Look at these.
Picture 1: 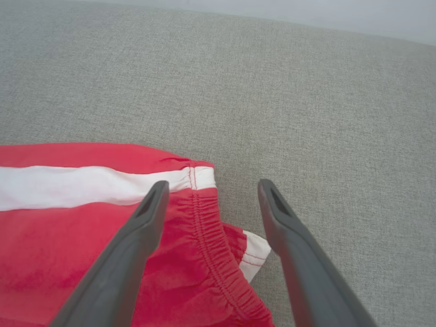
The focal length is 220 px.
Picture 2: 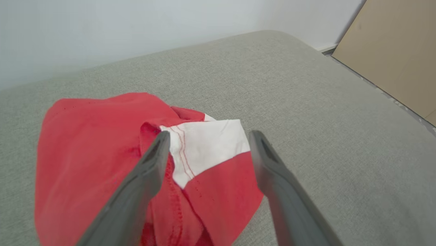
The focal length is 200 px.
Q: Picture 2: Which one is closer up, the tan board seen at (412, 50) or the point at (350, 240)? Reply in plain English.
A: The point at (350, 240) is closest.
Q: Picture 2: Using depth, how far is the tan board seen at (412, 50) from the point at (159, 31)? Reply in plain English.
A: About 130 cm apart.
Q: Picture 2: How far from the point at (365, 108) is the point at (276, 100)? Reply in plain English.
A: approx 18 cm
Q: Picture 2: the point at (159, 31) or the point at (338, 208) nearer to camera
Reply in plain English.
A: It looks like the point at (338, 208) is nearer.
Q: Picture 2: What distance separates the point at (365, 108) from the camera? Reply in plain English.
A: About 36 cm from the camera.
